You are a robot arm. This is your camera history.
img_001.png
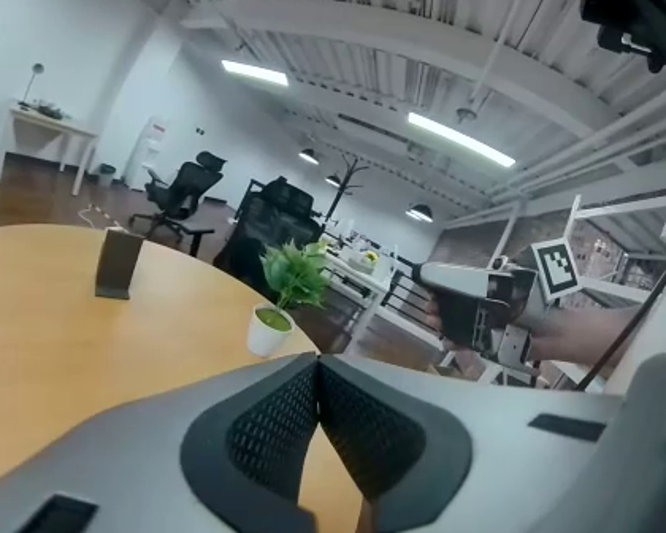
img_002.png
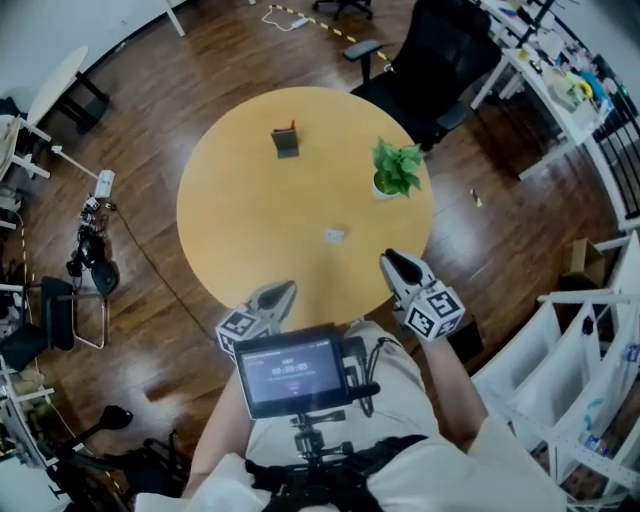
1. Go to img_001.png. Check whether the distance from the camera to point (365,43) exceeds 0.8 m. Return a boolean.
true
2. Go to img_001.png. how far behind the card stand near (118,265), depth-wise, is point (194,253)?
0.74 m
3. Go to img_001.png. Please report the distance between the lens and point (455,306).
0.27 m
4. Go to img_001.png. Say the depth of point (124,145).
2.50 m
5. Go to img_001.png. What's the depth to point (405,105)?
3.01 m
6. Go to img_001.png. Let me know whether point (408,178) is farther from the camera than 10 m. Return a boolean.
false
